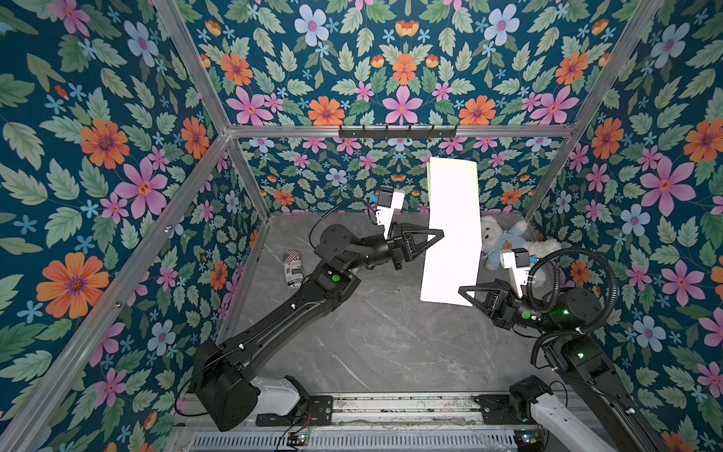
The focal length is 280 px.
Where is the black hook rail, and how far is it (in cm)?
(364, 133), 94.1 cm
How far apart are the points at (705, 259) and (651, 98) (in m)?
0.41
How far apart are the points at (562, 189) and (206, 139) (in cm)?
126.1
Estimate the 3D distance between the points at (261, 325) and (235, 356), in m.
0.06
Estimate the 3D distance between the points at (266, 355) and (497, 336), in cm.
72.4
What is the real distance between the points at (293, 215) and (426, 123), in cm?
70.5
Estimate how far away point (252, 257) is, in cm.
114.6
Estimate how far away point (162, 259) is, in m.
0.72
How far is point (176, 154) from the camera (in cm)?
75.9
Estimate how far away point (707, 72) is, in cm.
58.0
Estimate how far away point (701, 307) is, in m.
0.60
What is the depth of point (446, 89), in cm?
85.6
